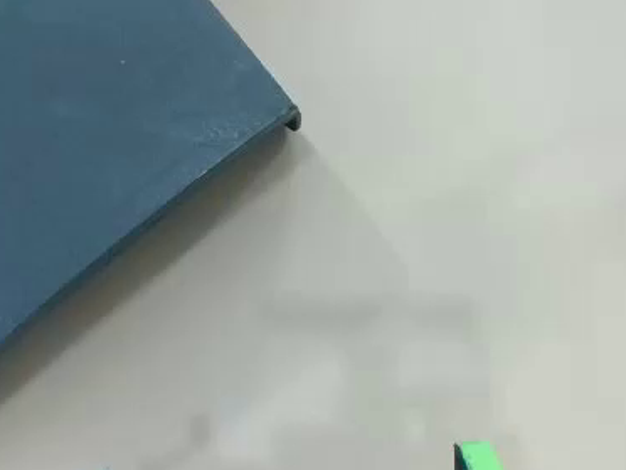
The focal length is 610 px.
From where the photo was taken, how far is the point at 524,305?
23.6 cm

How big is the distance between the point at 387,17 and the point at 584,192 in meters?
0.12

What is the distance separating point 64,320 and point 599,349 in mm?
231

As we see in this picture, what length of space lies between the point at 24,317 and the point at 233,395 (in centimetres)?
9.1

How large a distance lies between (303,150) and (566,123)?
115 mm

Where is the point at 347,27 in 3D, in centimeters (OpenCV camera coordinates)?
(1.6, -9.4, 26.8)

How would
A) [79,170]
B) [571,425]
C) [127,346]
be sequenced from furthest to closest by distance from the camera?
[127,346], [571,425], [79,170]

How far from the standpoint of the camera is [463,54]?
260 millimetres

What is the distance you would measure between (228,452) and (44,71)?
164 mm

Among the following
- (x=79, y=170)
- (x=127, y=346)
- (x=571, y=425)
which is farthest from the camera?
(x=127, y=346)

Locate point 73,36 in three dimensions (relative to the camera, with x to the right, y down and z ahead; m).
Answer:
(-0.082, -0.071, 0.195)

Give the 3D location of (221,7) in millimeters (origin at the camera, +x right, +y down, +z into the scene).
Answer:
(-42, -109, 277)

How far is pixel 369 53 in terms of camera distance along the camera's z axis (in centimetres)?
26.4

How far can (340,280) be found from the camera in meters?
0.25

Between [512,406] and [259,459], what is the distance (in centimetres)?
10.4

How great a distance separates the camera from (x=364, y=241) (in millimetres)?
248

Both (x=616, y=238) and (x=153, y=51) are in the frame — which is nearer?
(x=153, y=51)

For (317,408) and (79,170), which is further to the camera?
(317,408)

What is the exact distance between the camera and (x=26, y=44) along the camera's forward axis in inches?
7.63

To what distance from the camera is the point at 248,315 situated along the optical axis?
9.72 inches

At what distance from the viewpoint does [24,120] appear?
0.19 metres

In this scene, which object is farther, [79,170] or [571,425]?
[571,425]

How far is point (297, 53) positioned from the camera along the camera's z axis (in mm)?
268
